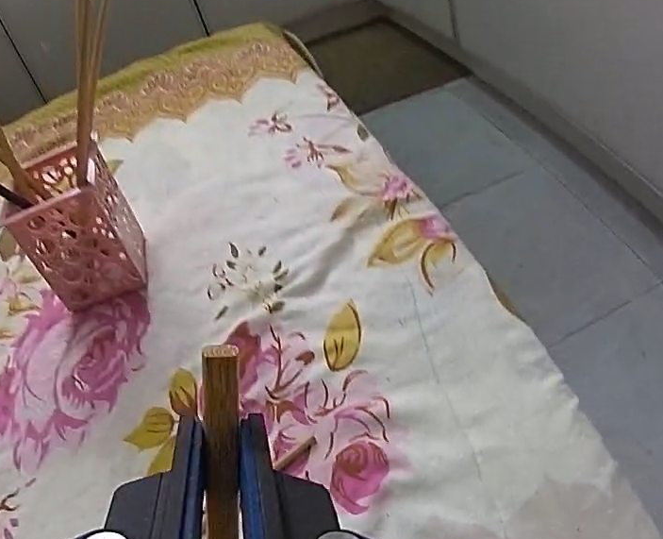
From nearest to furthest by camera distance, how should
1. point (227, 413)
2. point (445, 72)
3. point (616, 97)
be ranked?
point (227, 413) → point (616, 97) → point (445, 72)

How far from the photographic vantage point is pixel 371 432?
0.997 ft

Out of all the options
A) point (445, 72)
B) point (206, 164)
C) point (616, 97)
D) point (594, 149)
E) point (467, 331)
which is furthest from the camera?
point (445, 72)

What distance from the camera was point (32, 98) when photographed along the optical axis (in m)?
1.150

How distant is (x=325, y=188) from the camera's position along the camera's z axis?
1.497 ft

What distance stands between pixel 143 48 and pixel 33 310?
948 millimetres

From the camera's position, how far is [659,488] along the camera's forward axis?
1.725ft

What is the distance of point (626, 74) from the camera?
65.2 cm

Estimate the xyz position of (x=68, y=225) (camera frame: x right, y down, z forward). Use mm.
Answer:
(-178, -32, 367)

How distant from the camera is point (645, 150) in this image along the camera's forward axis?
2.245ft

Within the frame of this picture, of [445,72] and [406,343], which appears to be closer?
[406,343]

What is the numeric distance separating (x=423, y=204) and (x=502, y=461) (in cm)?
20.5

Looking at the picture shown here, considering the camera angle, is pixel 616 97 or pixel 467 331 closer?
pixel 467 331

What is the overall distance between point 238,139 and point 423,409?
334 millimetres

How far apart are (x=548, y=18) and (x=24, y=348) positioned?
0.788 meters

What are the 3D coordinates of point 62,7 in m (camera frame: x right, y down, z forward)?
(-0.547, -0.571, 1.054)

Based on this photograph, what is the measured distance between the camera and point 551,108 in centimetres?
88.1

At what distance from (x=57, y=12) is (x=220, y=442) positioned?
4.062 ft

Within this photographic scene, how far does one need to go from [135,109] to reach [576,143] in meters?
0.663

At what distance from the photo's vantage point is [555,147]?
0.932 metres

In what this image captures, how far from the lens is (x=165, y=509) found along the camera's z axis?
3.41 inches

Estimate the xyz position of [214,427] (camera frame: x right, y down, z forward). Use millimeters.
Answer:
(-24, 33, 115)
